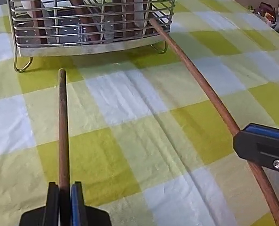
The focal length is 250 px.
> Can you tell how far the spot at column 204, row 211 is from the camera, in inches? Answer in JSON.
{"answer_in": 6.3}
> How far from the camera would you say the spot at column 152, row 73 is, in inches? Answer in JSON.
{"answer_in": 9.8}
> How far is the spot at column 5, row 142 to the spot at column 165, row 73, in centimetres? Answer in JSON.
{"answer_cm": 16.5}
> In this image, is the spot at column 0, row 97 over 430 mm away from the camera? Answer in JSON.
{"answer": false}
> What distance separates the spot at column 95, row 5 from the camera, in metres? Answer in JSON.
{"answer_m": 0.206}
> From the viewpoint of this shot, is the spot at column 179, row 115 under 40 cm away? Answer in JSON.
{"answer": true}
